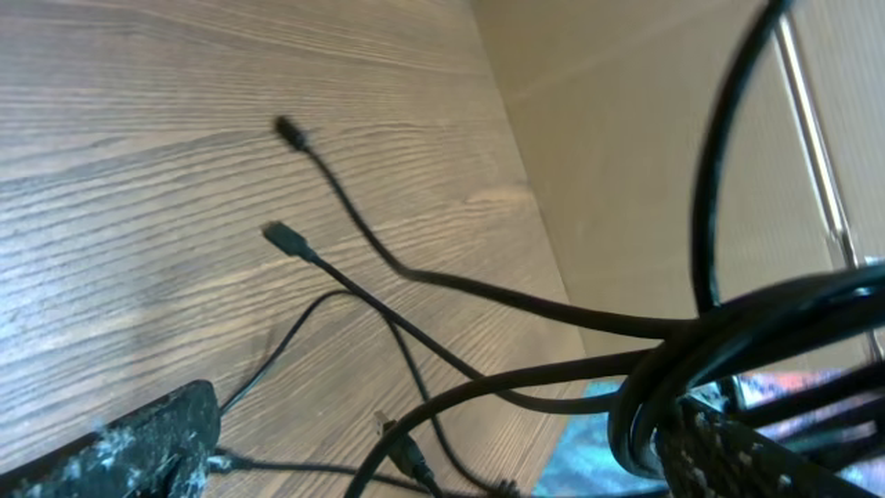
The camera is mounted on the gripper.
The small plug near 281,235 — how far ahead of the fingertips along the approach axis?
That'd be 0.301 m.
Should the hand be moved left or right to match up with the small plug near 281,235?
Going by the photo, left.
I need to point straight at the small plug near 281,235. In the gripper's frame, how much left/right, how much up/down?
The gripper should go 0.148 m to the left and 0.096 m down.
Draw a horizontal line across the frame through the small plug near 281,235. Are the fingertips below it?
Yes.
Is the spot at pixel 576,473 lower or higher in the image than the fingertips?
The spot at pixel 576,473 is lower in the image.
